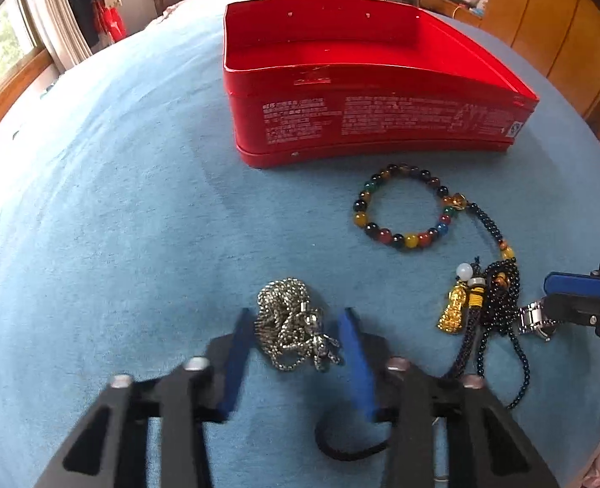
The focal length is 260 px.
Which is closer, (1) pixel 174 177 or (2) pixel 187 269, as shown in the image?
(2) pixel 187 269

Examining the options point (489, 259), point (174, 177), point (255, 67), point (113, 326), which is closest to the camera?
point (113, 326)

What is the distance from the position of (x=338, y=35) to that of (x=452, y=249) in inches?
11.75

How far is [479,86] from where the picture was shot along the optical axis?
11.2 cm

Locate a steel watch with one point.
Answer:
(531, 316)

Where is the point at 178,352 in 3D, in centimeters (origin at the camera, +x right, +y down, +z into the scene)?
(-6.0, 5.3, 11.0)

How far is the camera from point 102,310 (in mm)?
116

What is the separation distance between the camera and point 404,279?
0.13 meters

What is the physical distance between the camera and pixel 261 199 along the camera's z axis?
0.15 metres

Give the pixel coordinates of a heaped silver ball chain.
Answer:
(288, 335)

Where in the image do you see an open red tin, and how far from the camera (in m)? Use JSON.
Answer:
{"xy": [364, 115], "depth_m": 0.132}

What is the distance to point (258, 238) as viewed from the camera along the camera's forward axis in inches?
5.35

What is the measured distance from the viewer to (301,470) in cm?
8.7

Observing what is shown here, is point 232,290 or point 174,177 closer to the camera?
point 232,290

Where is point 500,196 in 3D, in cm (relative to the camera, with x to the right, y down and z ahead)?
(15.5, -3.9, 15.5)

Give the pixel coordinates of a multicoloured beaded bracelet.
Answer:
(410, 241)

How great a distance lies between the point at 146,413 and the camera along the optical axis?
0.06 metres

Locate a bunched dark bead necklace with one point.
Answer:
(499, 289)

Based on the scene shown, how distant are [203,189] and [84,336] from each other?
12.1 centimetres

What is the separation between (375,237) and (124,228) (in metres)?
0.15

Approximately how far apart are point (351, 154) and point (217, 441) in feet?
0.59

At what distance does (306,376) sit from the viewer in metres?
0.11

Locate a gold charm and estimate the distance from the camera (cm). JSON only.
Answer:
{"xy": [451, 310], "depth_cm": 11.8}
